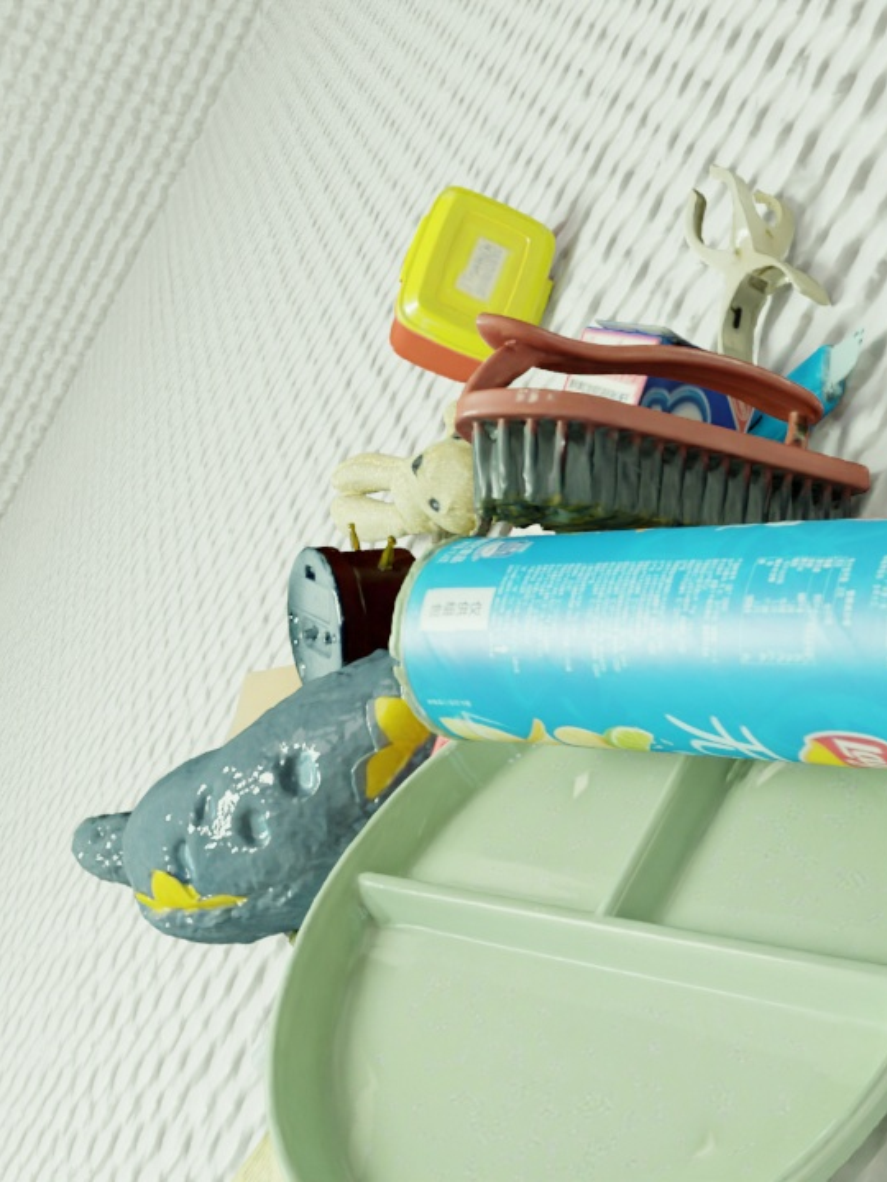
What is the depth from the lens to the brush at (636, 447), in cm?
50.7
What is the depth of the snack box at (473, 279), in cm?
85.2
